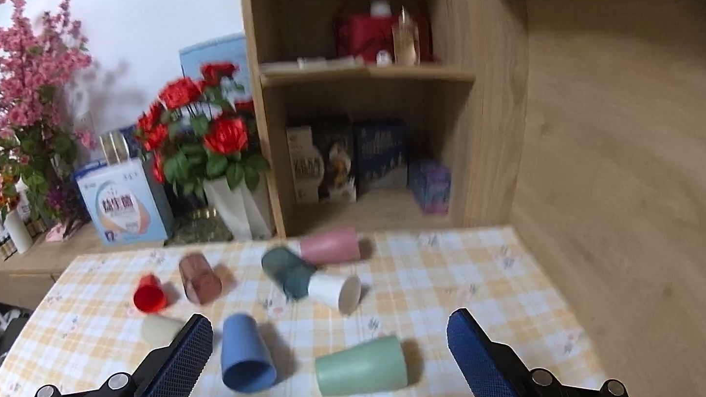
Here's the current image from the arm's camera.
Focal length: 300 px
If a flash went off at the camera, which object would its light reach first, the green cup @ <374, 366> or the pink cup @ <338, 244>? Format: JSON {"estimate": "the green cup"}
For a time-of-flight sensor at the lens, would the green cup @ <374, 366> or the pink cup @ <338, 244> return its echo later? Answer the green cup @ <374, 366> or the pink cup @ <338, 244>. Format: JSON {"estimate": "the pink cup"}
With x increasing rightward in the image, would sorting the list [the blue cup @ <249, 370>, the green cup @ <374, 366>] by ascending x leave it unchanged? Format: JSON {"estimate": "yes"}
